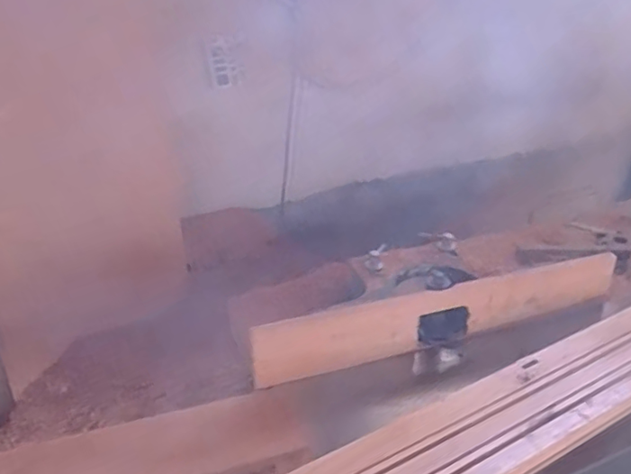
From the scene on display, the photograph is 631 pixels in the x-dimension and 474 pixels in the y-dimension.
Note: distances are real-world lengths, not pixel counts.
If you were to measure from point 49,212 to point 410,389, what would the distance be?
124.6 centimetres

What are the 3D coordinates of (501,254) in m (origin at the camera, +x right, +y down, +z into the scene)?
(0.478, 0.045, 1.403)

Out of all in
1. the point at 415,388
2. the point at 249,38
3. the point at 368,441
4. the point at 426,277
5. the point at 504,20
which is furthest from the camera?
the point at 504,20

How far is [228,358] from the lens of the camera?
1616 millimetres

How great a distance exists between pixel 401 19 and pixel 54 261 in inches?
55.83

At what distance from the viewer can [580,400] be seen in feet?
2.907

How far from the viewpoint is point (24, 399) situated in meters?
1.616

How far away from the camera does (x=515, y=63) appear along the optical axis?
215.4cm

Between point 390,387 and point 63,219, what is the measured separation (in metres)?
1.202

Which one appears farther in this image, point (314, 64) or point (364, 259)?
point (314, 64)

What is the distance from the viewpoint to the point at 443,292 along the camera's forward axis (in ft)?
3.486

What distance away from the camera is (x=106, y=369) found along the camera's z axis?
1.615m

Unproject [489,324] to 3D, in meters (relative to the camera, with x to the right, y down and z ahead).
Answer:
(0.356, 0.180, 1.119)

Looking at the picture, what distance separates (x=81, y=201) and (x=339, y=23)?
1010 mm

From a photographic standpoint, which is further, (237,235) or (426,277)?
(237,235)

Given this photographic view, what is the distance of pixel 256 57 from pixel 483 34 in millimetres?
903

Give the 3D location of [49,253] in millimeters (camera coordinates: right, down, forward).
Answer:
(-841, 53, 1737)

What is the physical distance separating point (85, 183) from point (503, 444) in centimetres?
141.0

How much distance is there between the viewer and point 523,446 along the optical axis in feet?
2.634

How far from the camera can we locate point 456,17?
201.0cm

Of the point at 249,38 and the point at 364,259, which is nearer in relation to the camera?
the point at 364,259

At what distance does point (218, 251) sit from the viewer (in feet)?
6.090

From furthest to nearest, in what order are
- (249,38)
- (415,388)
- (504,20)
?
(504,20)
(249,38)
(415,388)
